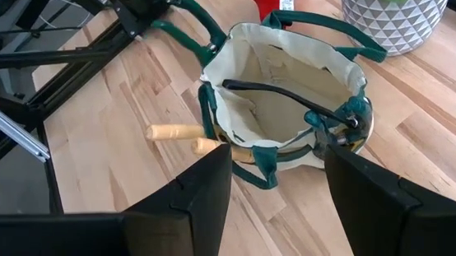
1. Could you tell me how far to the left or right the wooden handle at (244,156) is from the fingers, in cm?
2.4 cm to the left.
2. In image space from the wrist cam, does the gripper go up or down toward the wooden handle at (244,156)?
Down.
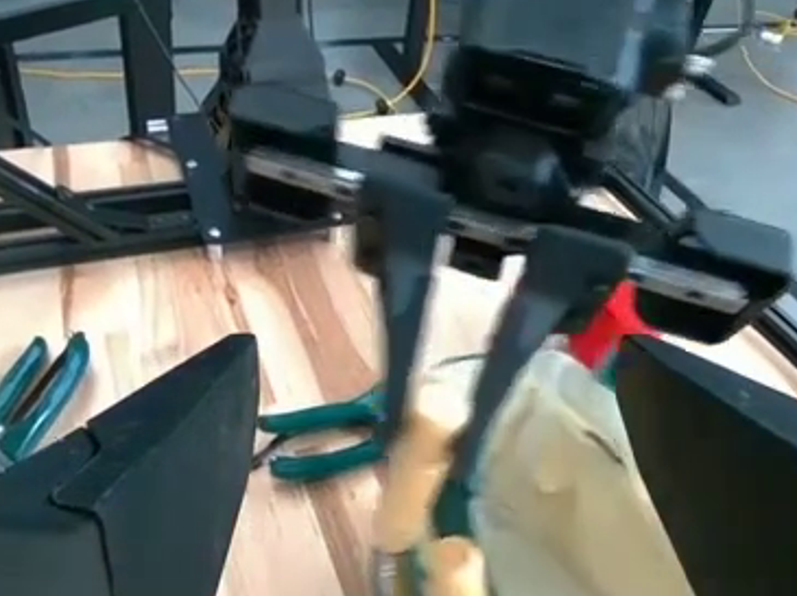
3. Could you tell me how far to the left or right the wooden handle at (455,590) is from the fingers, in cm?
1.2 cm to the right.
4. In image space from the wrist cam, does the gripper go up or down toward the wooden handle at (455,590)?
Down.
